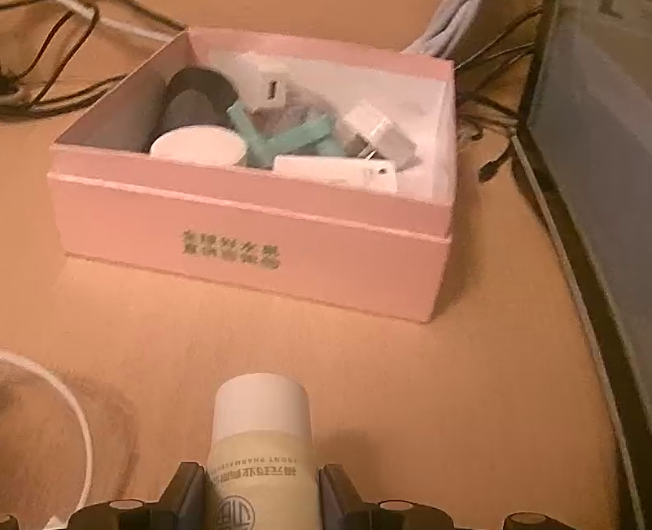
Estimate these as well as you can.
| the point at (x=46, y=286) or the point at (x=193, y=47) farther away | The point at (x=193, y=47) |
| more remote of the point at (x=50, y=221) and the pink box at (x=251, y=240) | The point at (x=50, y=221) |
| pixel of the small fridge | Not visible |
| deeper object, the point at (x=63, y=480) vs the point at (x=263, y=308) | The point at (x=263, y=308) |
